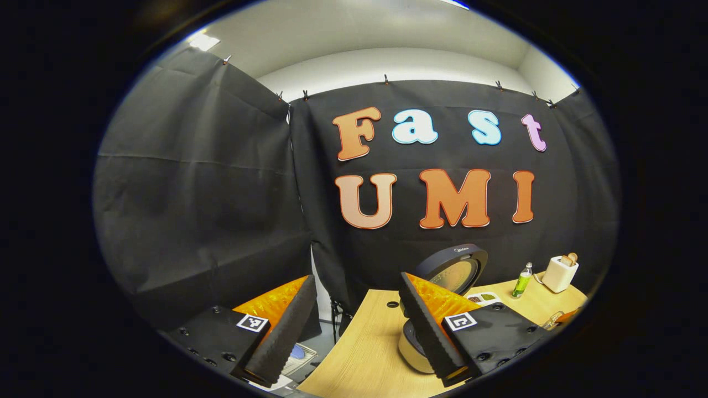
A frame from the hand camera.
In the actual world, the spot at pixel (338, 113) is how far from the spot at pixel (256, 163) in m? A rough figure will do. 0.60 metres
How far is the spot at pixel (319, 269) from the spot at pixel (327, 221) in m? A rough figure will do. 0.38 metres
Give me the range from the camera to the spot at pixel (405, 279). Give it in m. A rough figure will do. 0.13 metres
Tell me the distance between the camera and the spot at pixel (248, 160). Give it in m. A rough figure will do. 0.65 metres
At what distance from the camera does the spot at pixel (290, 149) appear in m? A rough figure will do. 1.04 metres
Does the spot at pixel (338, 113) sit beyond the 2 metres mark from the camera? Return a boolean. false
